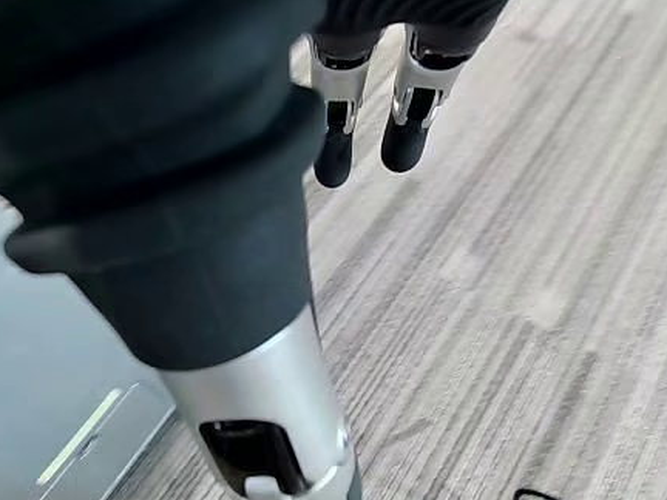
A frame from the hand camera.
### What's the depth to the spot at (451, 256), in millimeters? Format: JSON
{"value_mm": 619}

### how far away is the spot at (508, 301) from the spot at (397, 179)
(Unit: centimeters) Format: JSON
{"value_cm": 23}

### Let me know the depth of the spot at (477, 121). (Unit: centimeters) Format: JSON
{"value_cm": 75}

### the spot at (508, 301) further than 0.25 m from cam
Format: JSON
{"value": true}

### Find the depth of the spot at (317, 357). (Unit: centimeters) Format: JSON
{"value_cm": 8}

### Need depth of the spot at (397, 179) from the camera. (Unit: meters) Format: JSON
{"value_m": 0.70}

